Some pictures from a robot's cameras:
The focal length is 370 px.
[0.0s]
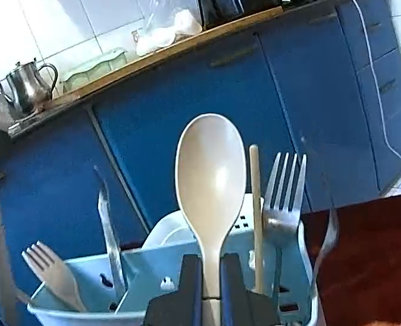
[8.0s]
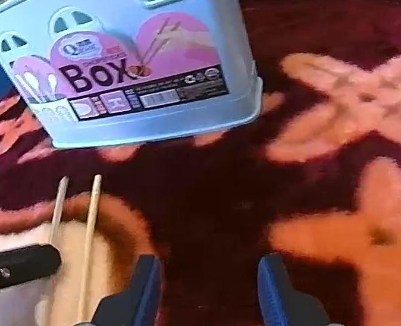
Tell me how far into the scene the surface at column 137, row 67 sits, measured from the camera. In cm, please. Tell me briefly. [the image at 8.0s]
Maybe 23.4 cm.

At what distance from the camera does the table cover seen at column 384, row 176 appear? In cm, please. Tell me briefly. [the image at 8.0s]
18.3 cm, roughly.

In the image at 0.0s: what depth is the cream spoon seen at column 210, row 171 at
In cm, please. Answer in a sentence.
I'd estimate 14.4 cm.

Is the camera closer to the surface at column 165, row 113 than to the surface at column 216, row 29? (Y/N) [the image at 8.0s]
N

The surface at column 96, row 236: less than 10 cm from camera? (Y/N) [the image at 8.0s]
N

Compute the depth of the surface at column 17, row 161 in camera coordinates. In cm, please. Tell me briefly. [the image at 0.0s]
61.7 cm from the camera.

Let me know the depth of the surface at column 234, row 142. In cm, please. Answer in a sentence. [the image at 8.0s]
The depth is 24.3 cm.

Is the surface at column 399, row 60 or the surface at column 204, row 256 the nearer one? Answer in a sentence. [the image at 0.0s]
The surface at column 204, row 256 is nearer the lens.

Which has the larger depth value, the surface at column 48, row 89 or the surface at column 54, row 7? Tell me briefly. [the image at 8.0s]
Probably the surface at column 48, row 89.

